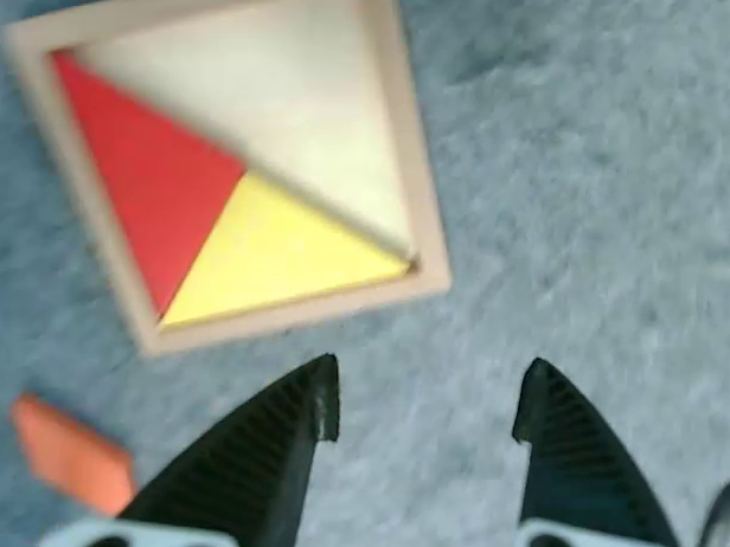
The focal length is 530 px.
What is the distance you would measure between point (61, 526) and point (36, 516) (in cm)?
1.1

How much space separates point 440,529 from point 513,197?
6.31 inches

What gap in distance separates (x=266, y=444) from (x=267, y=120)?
0.125 metres

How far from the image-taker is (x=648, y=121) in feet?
0.642

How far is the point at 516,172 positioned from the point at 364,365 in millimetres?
98

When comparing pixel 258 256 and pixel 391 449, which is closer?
pixel 258 256

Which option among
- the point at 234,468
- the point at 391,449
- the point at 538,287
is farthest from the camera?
the point at 391,449

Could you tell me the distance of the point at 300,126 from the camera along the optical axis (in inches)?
7.42

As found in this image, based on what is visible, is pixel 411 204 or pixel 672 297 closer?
pixel 411 204

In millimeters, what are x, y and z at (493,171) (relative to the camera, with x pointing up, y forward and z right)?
(38, 199, 48)

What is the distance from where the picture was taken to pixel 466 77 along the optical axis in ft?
0.614

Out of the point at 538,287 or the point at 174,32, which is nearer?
the point at 174,32

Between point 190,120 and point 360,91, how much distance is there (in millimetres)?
60

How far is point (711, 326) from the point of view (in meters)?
0.226

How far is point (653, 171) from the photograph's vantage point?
20.2 cm

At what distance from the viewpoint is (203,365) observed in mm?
219

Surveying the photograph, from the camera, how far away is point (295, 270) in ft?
0.650

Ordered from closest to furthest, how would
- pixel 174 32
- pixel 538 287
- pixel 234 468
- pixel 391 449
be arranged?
pixel 234 468, pixel 174 32, pixel 538 287, pixel 391 449

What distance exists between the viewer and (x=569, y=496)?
0.085 meters

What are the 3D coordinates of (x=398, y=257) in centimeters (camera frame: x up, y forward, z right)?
(0.6, 20.2, 1.3)

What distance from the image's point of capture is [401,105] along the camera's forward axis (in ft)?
0.620

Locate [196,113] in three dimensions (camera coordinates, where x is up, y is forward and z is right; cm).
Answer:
(5.5, 18.6, -5.8)

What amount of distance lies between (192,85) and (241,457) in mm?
137
